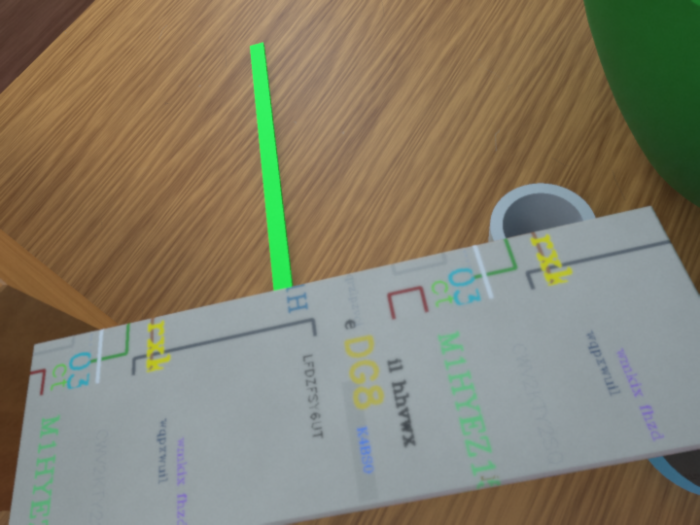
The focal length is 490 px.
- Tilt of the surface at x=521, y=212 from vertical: 2°
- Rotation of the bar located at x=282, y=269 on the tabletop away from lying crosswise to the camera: 81°
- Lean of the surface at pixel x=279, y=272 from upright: 90°
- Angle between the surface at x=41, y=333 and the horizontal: 90°
